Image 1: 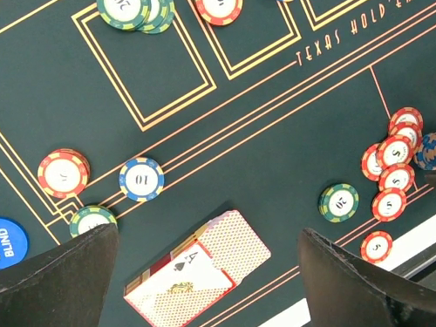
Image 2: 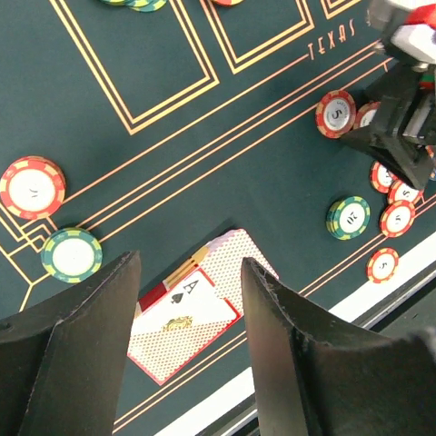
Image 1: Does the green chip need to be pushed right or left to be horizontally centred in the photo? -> right
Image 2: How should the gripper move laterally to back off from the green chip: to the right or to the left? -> right
